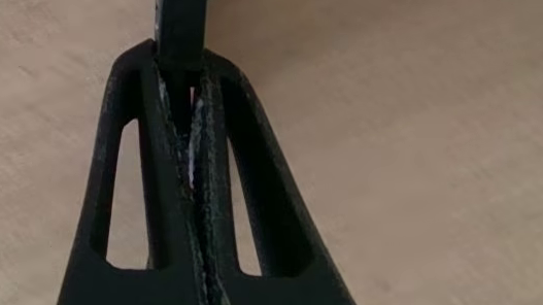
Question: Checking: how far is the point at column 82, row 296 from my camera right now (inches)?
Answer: 3.1 inches

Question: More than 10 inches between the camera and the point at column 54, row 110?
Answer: no

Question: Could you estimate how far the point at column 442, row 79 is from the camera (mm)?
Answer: 164 millimeters

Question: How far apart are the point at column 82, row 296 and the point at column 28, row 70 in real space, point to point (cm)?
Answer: 7.6 centimeters

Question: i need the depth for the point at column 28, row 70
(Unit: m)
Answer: 0.138 meters

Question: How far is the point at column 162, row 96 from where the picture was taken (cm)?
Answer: 11.0 centimeters

